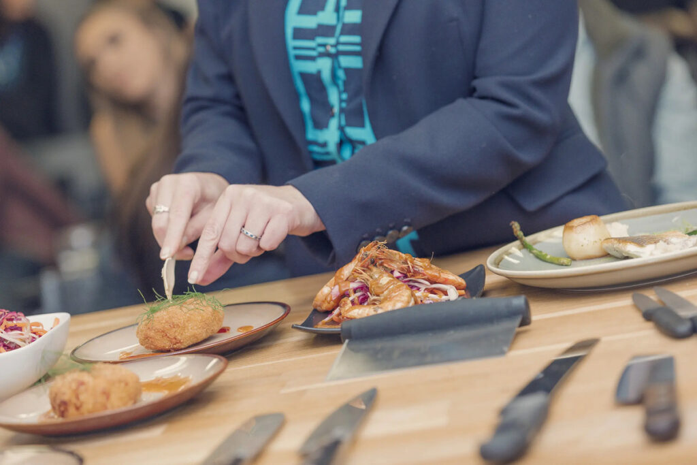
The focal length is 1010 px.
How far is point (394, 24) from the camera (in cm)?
127.5
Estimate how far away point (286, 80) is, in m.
1.38
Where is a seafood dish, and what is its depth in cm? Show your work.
Position in the image: (383, 284)
Endpoints: (315, 297), (459, 276)
Span in the image = sqrt((459 - 315)^2 + (297 - 276)^2) = 146 px
Actual span ≈ 14.9 cm
Depth = focal length * actual span / span in the image = 1010 * 14.9 / 146 = 103.1 cm
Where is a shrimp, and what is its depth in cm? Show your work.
Position in the image: (417, 268)
Endpoints: (376, 254), (466, 285)
Span in the image = sqrt((466 - 376)^2 + (285 - 254)^2) = 95 px
Actual span ≈ 9.9 cm
Depth = focal length * actual span / span in the image = 1010 * 9.9 / 95 = 105.3 cm
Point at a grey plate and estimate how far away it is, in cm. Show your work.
Position in the image: (318, 316)
Endpoints: (293, 326), (485, 278)
Span in the image = sqrt((485 - 293)^2 + (326 - 278)^2) = 198 px
Actual span ≈ 20.6 cm
Depth = focal length * actual span / span in the image = 1010 * 20.6 / 198 = 105.1 cm
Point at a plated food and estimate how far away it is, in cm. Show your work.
Position in the image: (219, 342)
Endpoints: (70, 356), (288, 312)
Span in the image = sqrt((288 - 70)^2 + (356 - 312)^2) = 222 px
Actual span ≈ 23.3 cm
Depth = focal length * actual span / span in the image = 1010 * 23.3 / 222 = 106.0 cm
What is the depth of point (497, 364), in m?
0.85
